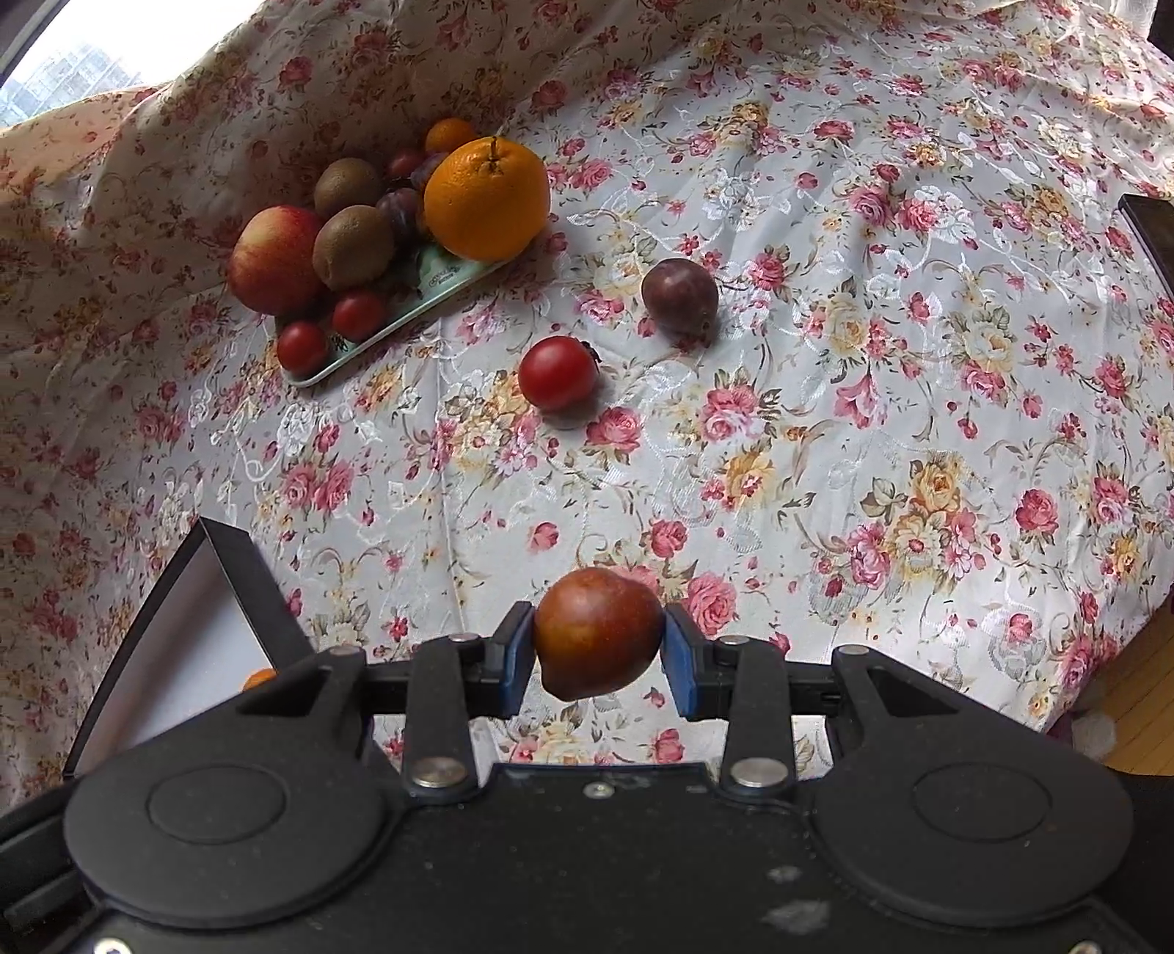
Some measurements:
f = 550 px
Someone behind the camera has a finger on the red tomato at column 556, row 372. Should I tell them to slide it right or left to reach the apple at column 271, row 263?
left
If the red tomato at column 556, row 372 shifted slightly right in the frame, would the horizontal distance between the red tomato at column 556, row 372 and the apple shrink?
no
